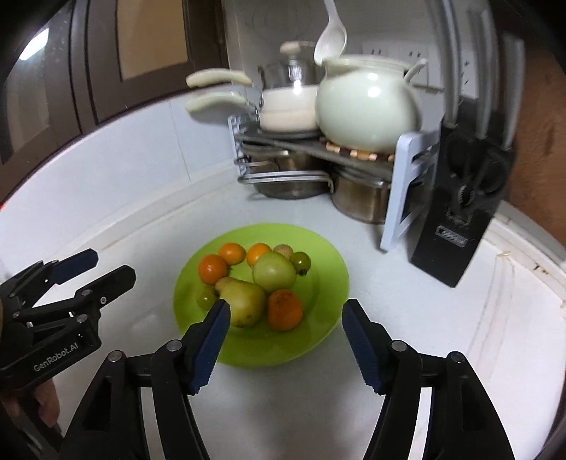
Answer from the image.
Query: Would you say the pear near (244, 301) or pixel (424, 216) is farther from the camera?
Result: pixel (424, 216)
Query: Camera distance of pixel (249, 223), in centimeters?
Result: 38
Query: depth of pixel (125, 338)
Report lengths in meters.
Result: 0.21
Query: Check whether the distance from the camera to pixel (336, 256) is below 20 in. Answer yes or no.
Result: Yes
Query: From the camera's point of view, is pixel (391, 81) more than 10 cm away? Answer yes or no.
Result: Yes
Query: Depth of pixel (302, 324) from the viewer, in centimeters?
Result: 22
